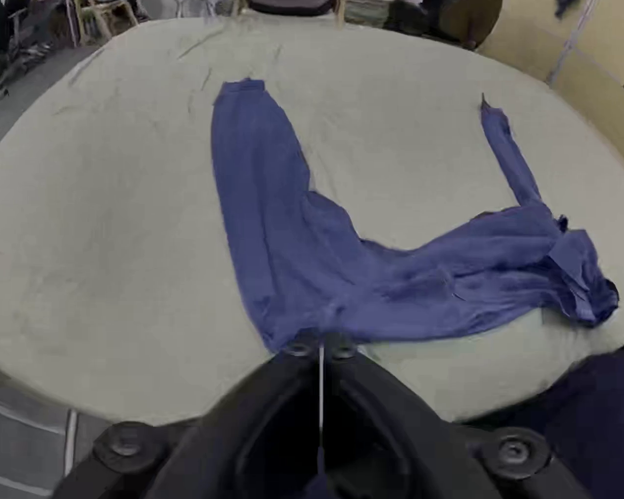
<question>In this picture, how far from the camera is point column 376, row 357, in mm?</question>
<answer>About 235 millimetres from the camera.</answer>
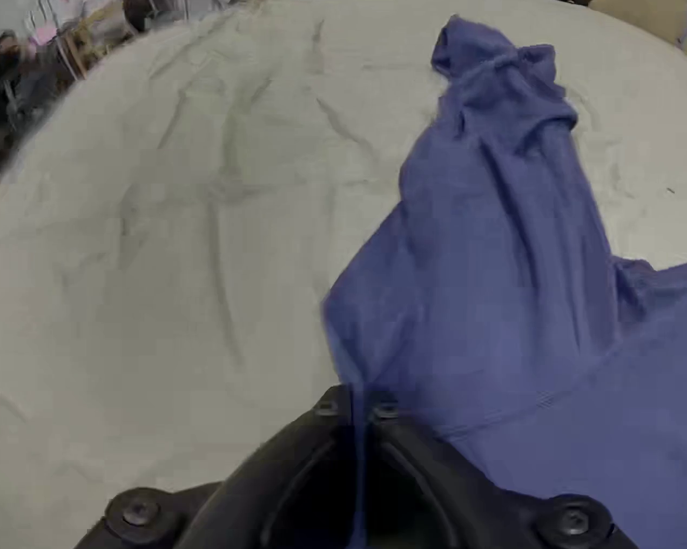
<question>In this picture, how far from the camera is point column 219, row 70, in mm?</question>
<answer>About 273 millimetres from the camera.</answer>
